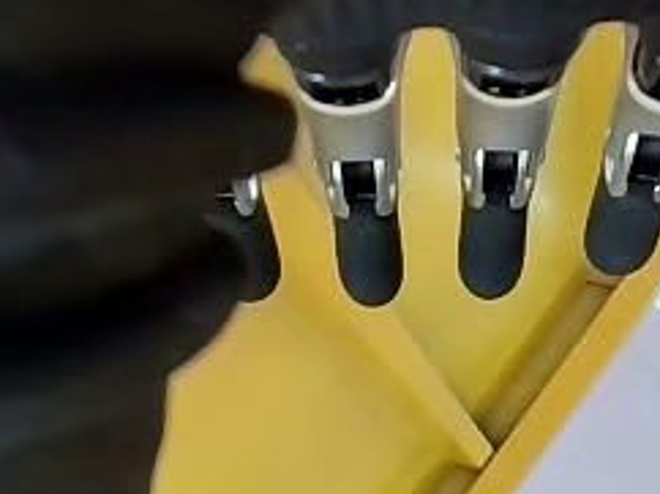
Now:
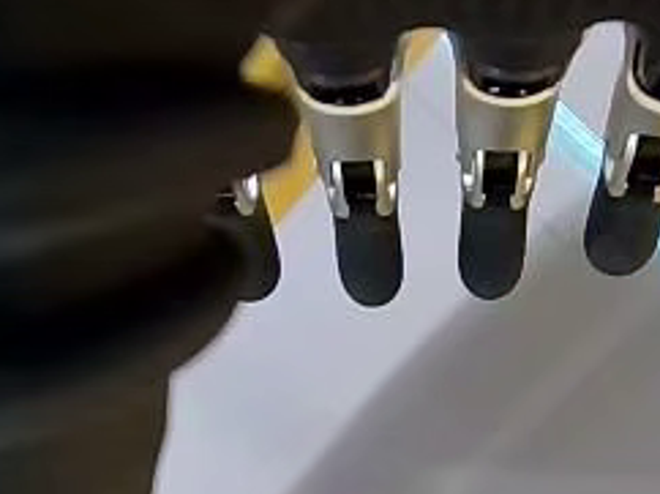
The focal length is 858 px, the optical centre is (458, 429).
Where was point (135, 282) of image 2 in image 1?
on the gripper
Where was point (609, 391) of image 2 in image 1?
out of view
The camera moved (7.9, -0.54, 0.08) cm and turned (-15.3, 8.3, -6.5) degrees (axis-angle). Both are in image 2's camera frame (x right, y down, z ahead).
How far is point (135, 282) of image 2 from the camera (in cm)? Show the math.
In image 1: it moves with the camera, so can't triangulate
Depth ≈ 6.0 cm
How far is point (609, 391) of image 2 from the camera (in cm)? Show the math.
In image 1: out of view, so can't triangulate
Depth ≈ 73.6 cm
